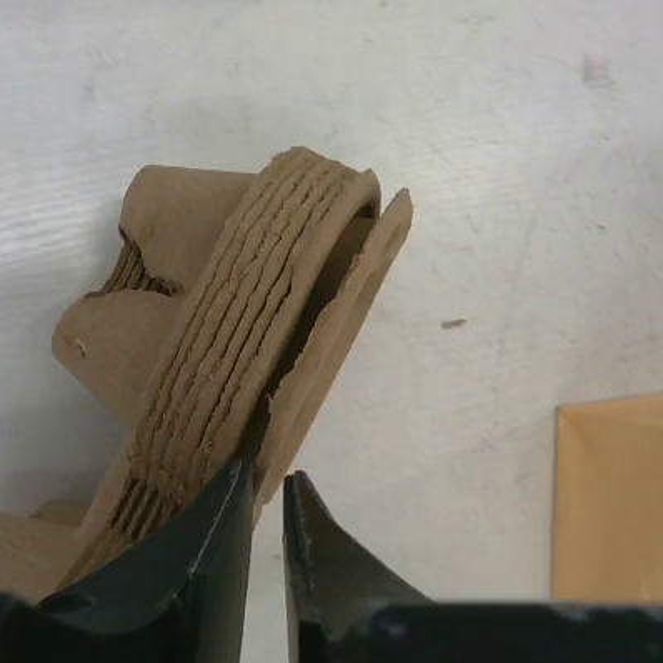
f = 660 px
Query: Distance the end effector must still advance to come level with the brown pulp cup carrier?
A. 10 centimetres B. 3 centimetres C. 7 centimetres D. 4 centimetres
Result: B
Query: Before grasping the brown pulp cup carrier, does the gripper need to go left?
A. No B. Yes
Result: B
